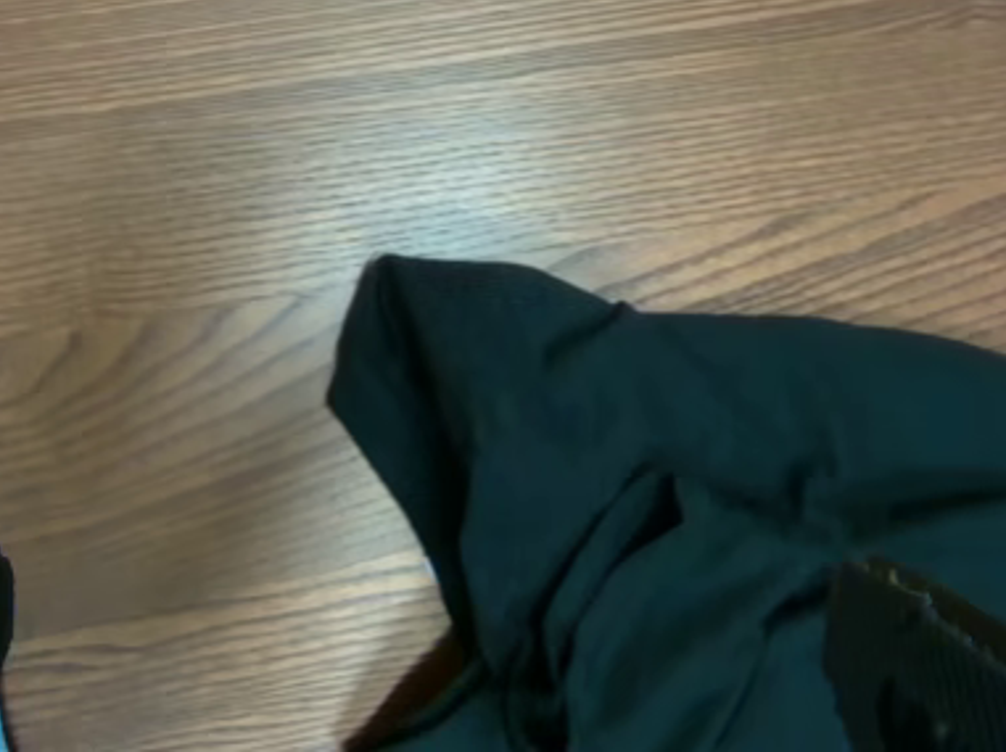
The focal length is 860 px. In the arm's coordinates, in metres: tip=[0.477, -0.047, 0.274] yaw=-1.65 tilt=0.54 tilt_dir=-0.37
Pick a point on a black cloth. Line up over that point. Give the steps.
Black cloth: at (640, 463)
Spot straight below the gripper: (310, 393)
Gap right in the picture ≈ 0.145 m
Gap up in the picture ≈ -0.030 m
Picture right, in the arm's axes = (cos(yaw), sin(yaw)) = (cos(-1.65), sin(-1.65)) = (-0.079, -0.997)
Picture up, in the arm's axes = (-sin(yaw), cos(yaw)) = (0.997, -0.079)
Move = gap right × picture right + gap up × picture up = 0.145 × (-0.079, -0.997) + (-0.030) × (0.997, -0.079) = (-0.041, -0.142) m
New position = tip + move = (0.477, -0.047) + (-0.041, -0.142) = (0.436, -0.189) m
Distance to move = √((-0.041)² + (-0.142)²) = 0.148 m
Already lined up (within 0.02 m)? 0.148 ≥ 0.02, so no
